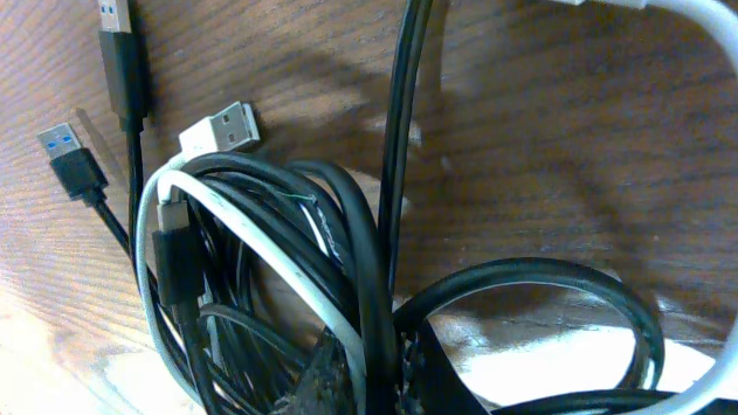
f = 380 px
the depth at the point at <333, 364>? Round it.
around 7 centimetres
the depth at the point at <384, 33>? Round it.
around 8 centimetres
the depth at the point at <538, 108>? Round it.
around 7 centimetres
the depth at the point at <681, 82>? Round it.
around 6 centimetres
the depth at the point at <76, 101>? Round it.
around 16 centimetres
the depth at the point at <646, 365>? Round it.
around 8 centimetres
